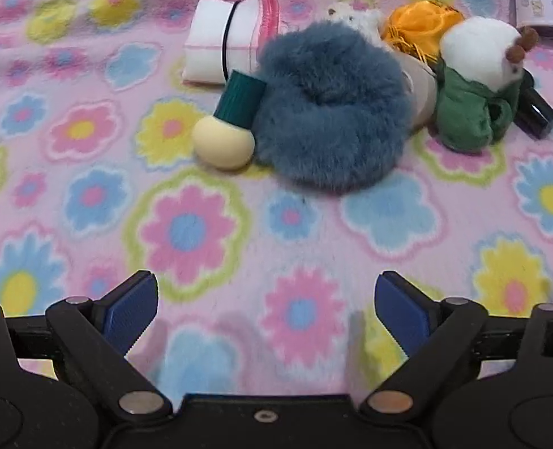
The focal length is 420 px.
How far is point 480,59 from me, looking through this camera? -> 21.9 cm
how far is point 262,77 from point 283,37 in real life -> 2.9 cm
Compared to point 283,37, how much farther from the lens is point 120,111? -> 4.7 cm
